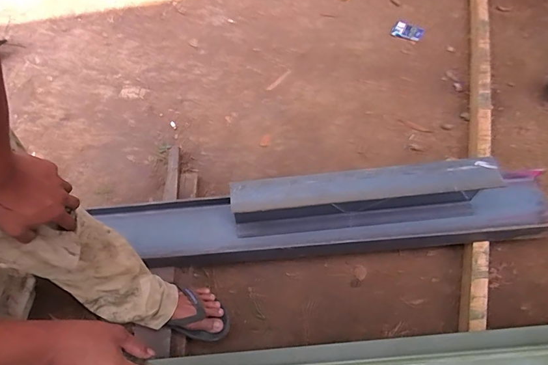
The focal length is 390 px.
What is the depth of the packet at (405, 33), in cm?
139.4
